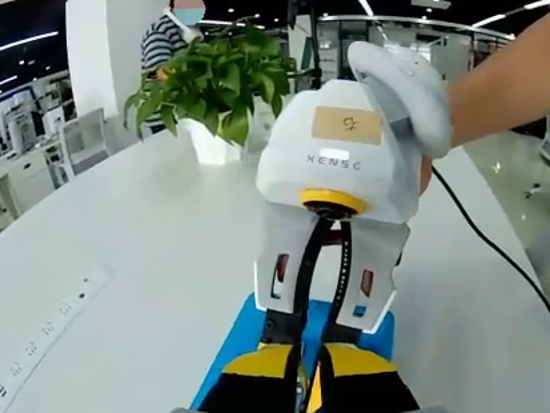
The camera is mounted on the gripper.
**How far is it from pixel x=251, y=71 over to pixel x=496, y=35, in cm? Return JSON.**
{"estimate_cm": 651.5}

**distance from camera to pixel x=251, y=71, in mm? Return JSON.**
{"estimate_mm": 548}

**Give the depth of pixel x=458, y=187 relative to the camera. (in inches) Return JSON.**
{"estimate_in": 18.4}

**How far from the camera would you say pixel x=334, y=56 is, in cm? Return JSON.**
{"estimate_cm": 554.2}

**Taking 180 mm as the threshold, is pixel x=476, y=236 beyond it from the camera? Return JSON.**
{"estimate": true}

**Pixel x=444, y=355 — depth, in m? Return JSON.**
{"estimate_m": 0.196}

